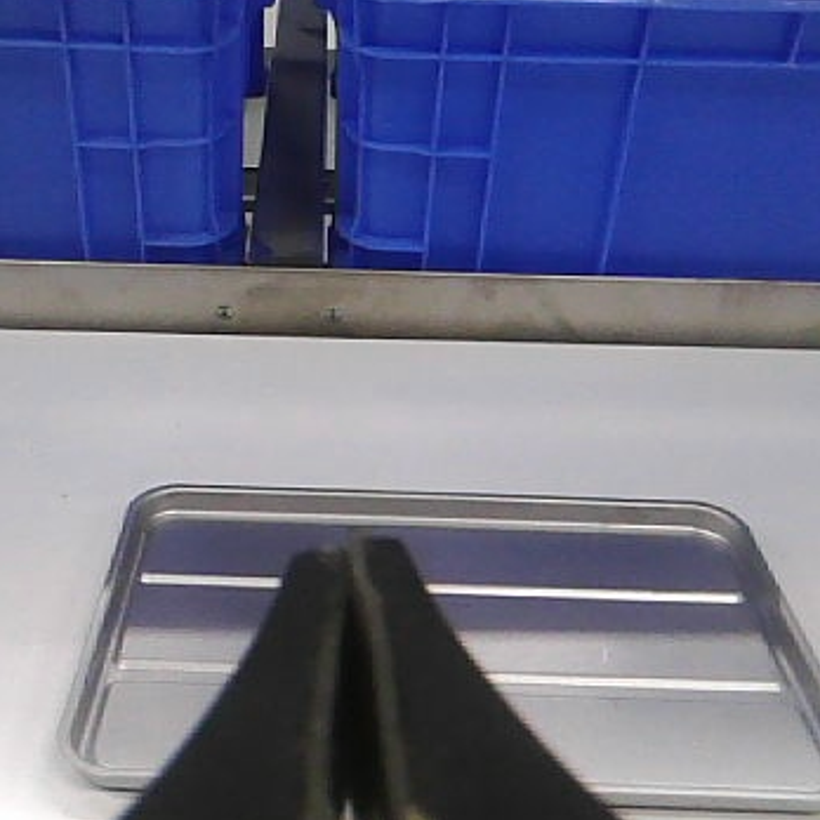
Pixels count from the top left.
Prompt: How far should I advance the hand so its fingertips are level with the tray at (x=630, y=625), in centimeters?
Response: 24.2 centimeters

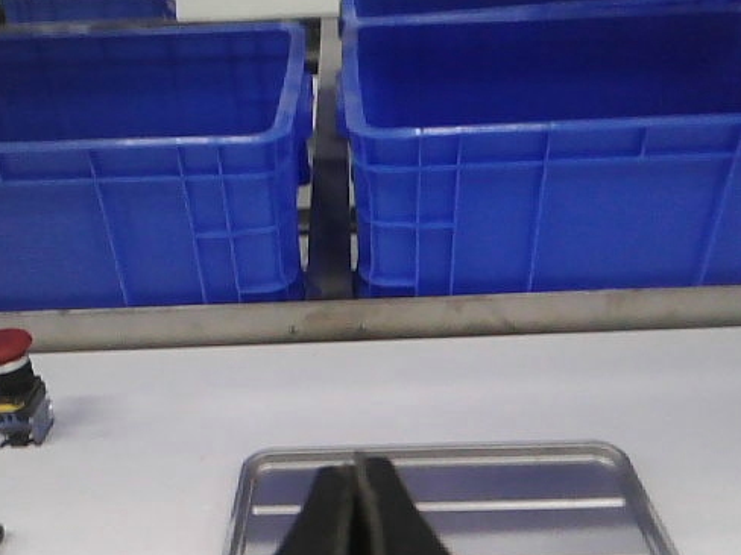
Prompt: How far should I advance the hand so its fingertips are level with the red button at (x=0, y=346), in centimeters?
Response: 34.3 centimeters

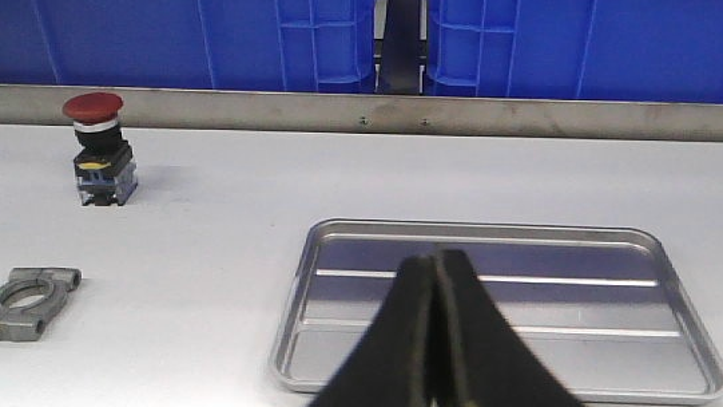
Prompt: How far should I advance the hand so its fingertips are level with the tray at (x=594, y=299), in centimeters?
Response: 24.2 centimeters

